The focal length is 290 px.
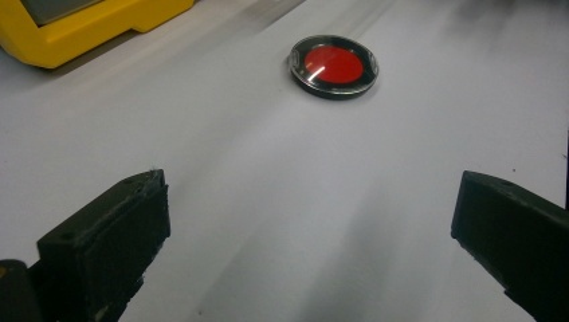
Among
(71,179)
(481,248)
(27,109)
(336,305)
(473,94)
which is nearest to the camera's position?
(481,248)

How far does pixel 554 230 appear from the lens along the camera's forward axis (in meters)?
0.061

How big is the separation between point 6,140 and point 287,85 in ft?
0.535

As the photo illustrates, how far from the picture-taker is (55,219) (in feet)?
0.435

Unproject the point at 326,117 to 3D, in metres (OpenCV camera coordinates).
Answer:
(0.026, -0.027, 0.183)

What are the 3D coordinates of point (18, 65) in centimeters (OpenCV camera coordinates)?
(-17.3, -6.3, 18.8)

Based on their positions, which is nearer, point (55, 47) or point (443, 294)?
point (443, 294)

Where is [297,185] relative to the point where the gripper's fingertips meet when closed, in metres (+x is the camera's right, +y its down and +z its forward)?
(-0.003, 0.005, 0.039)

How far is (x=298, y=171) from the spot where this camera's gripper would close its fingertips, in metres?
0.045

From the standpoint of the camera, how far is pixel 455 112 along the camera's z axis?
19.4cm

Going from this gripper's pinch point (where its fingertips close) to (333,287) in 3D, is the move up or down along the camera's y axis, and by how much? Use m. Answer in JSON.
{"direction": "down", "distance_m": 0.047}

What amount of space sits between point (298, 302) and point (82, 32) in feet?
0.656

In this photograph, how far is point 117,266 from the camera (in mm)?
62

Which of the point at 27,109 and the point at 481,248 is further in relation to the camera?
the point at 27,109

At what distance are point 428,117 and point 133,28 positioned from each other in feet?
0.729

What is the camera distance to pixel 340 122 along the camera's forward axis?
18.1 centimetres

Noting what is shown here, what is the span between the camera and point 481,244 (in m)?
0.078

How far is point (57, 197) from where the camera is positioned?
0.139 meters

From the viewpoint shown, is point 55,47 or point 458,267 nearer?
point 458,267

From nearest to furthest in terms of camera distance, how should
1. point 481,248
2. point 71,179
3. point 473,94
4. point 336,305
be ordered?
1. point 481,248
2. point 336,305
3. point 71,179
4. point 473,94

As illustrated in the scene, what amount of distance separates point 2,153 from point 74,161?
0.123 feet

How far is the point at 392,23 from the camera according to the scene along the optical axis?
0.835 feet

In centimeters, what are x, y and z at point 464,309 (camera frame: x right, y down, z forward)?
(7.6, 6.3, 12.2)

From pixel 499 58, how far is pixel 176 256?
275 mm

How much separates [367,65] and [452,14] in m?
0.139

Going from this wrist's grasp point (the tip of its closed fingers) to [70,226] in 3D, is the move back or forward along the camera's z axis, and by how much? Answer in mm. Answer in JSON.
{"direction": "back", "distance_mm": 57}

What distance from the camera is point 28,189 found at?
14.0cm
